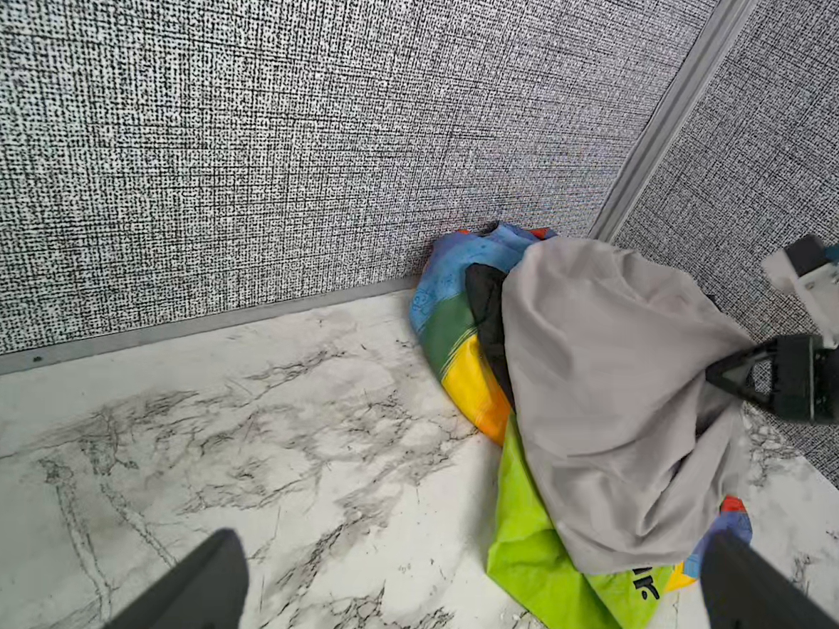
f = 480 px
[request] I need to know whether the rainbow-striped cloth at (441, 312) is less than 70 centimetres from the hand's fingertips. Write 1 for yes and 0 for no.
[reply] 1
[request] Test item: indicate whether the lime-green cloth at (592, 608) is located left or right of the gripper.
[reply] Right.
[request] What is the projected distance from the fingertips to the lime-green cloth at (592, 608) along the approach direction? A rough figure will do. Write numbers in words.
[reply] Eighteen centimetres.
